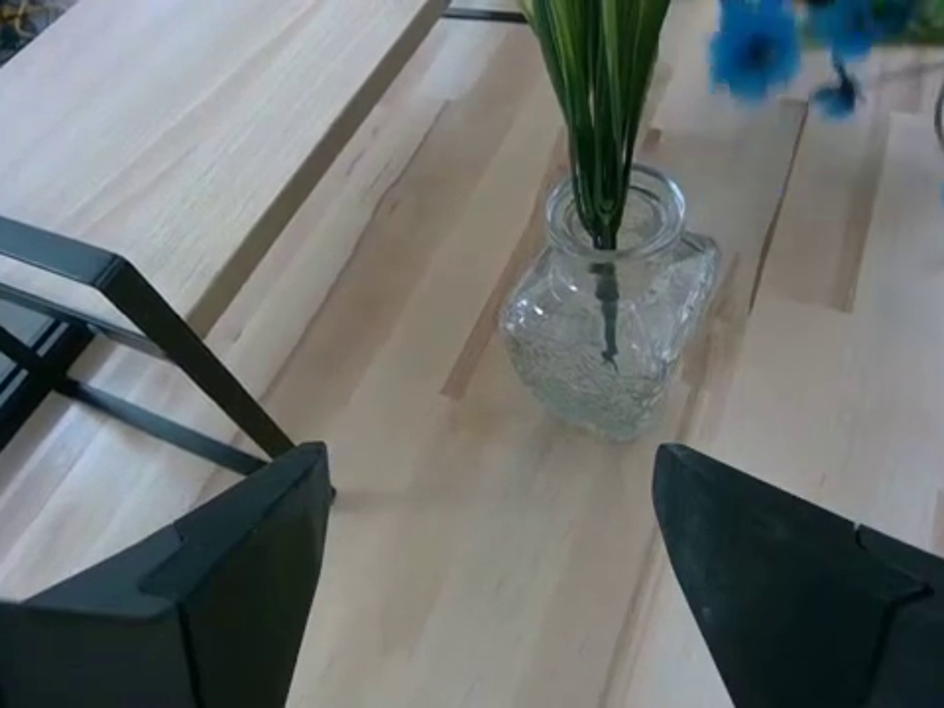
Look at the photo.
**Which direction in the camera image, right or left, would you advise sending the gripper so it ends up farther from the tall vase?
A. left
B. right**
A

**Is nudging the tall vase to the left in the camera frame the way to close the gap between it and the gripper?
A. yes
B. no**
A

